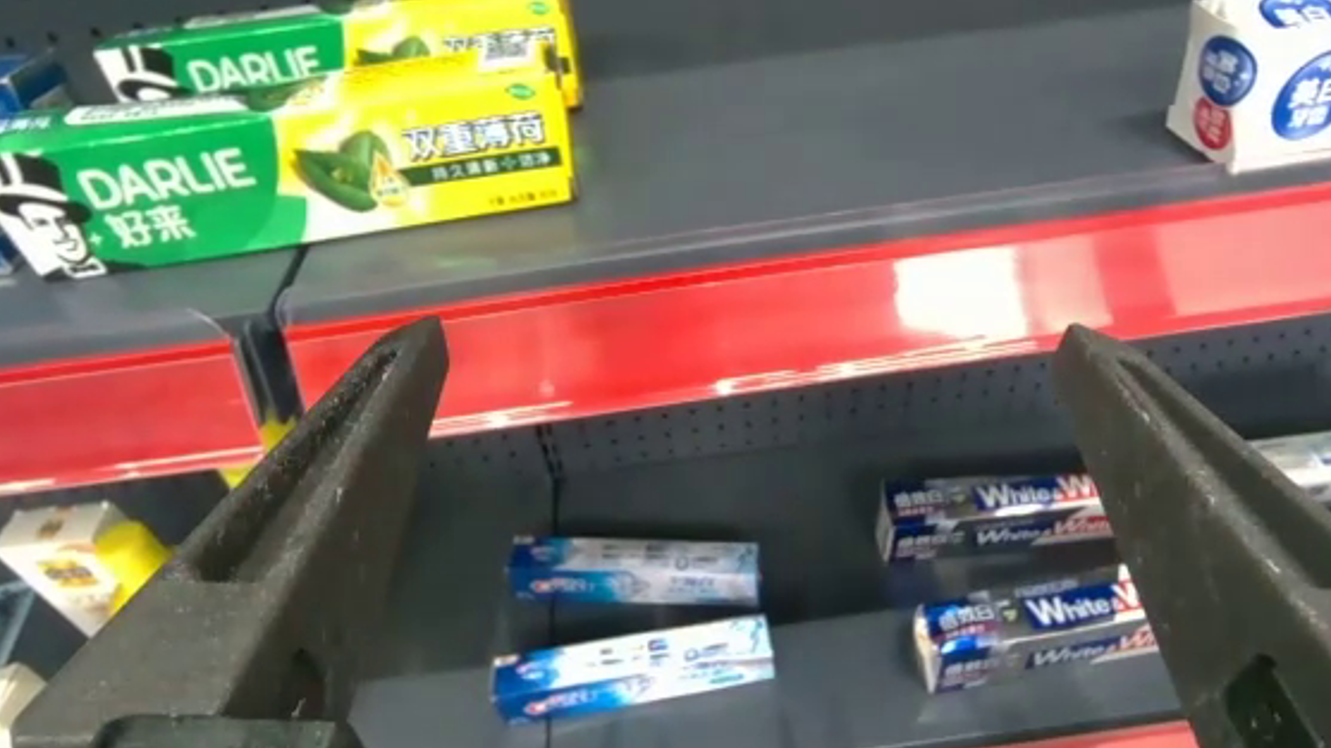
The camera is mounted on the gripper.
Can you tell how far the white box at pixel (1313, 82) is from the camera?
22.2 centimeters.
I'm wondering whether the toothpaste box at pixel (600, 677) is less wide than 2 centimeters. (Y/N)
N.
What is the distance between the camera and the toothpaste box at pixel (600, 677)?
Maybe 58.7 centimeters.
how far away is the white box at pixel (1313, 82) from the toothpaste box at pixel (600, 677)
They're about 53.3 centimeters apart.
